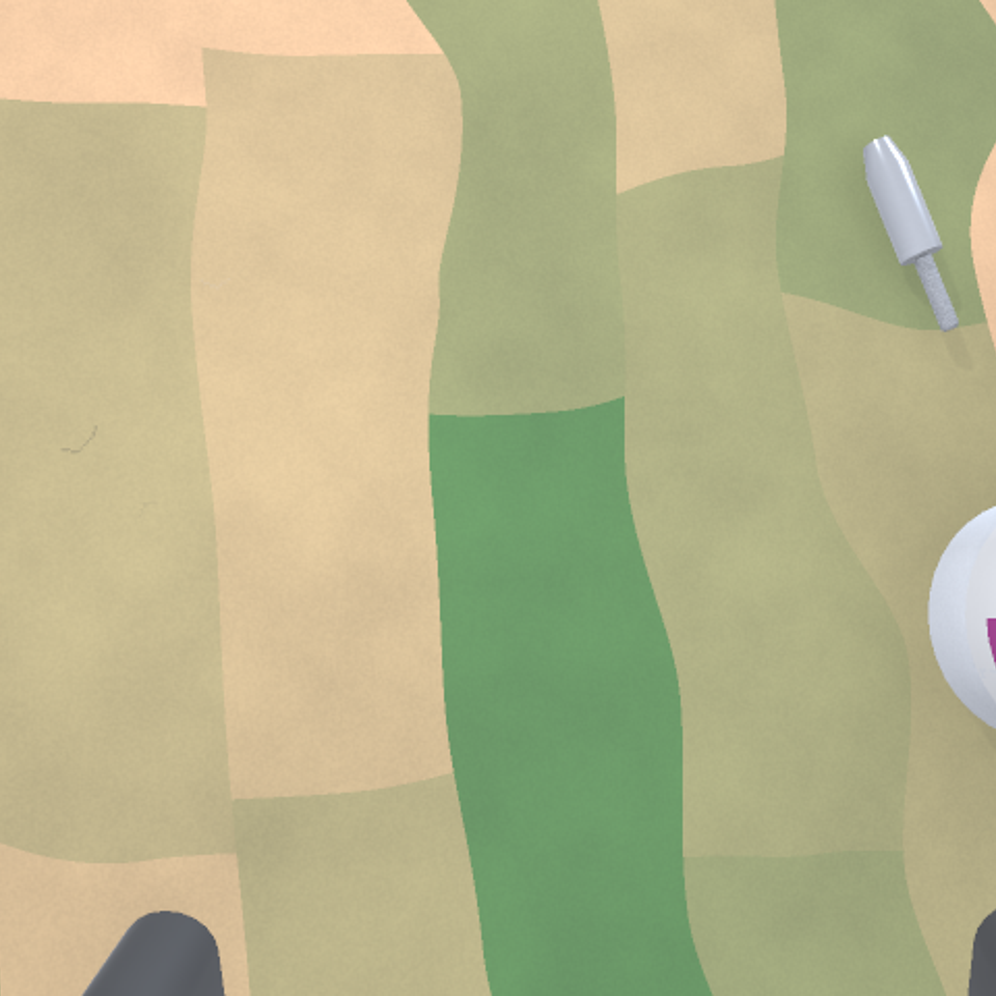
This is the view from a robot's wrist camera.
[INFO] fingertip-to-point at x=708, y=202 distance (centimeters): 15.9
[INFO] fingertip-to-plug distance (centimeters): 16.6
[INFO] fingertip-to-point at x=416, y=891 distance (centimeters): 7.6
